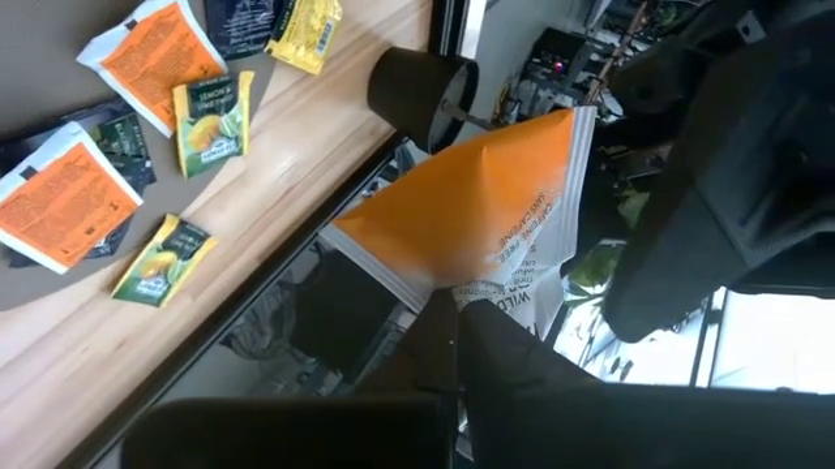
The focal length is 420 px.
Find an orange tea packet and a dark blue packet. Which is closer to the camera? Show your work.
Orange tea packet: pixel (441, 233), depth ≈ 9.7 cm
Dark blue packet: pixel (239, 18), depth ≈ 28.9 cm
Comparison: 9.7 < 28.9
Closer: orange tea packet
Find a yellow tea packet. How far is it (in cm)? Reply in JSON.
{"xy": [210, 99], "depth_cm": 29.6}
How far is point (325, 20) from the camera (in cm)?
35.9
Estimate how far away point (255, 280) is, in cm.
46.8
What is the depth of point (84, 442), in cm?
36.3
